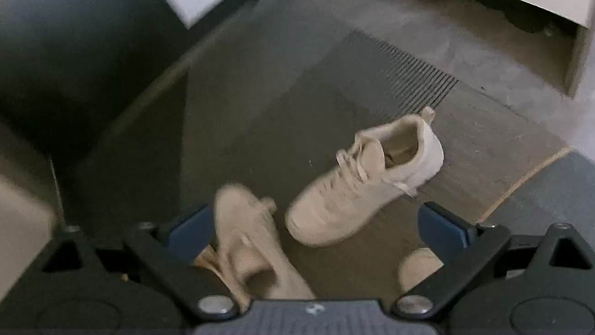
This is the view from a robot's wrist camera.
I'm curious how long the shoe at (x=411, y=144) is.
A. 14.6 cm B. 27.3 cm C. 51.1 cm
B

Looking at this photo, what's the depth of the sneaker at (x=421, y=262)?
A. 67.4 cm B. 47.6 cm C. 95.4 cm D. 135.0 cm
B

